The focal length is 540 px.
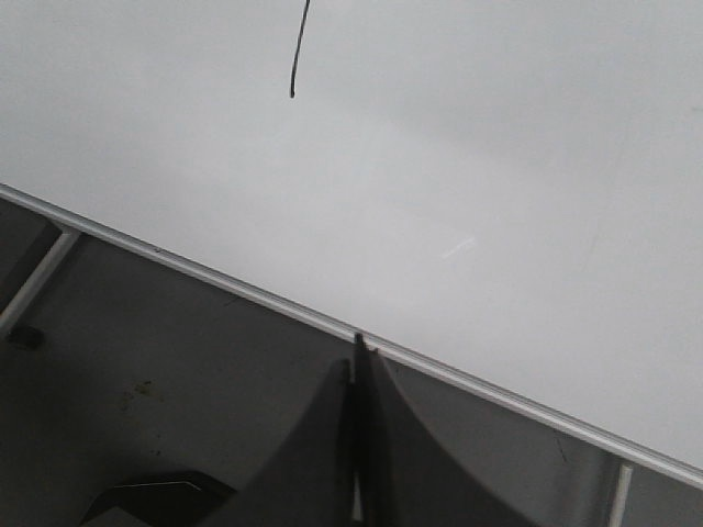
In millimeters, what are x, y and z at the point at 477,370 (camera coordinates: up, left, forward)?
(-98, -105, 443)

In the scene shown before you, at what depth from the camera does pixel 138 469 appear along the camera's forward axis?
1129 millimetres

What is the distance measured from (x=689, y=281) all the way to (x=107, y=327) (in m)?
1.22

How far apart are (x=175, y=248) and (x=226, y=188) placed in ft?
0.33

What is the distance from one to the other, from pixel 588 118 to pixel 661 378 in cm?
19.4

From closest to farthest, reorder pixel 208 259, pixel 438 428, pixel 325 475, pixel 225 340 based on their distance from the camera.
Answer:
pixel 325 475 < pixel 208 259 < pixel 438 428 < pixel 225 340

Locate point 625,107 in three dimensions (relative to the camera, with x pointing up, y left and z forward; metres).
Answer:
(0.082, -0.157, 0.309)

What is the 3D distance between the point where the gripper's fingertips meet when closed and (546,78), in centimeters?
26.7

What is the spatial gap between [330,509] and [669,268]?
0.35 m

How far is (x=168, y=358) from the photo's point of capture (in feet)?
4.03

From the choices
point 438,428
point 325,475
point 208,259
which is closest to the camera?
point 325,475

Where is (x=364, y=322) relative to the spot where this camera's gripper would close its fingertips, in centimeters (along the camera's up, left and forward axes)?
(-3.0, -1.1, 35.3)

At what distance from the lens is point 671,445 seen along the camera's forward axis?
0.40 m

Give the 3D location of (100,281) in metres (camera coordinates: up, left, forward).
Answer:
(-0.075, 0.603, 1.327)

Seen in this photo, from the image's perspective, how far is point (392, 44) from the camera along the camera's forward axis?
13.63 inches

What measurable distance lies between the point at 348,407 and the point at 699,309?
341 mm

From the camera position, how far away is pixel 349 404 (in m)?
0.09

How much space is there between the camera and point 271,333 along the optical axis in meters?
1.24

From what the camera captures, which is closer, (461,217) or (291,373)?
(461,217)

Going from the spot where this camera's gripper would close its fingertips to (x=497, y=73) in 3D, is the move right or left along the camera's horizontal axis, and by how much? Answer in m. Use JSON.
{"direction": "right", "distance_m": 0.087}

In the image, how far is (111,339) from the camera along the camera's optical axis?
125.9 centimetres

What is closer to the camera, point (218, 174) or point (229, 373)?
point (218, 174)

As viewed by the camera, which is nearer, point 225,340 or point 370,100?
point 370,100

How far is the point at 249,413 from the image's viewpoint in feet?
3.82

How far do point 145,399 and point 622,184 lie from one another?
3.665ft

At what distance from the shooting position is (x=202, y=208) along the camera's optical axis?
18.90 inches

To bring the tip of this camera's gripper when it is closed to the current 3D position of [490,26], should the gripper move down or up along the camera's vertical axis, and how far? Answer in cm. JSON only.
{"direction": "up", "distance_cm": 16.3}
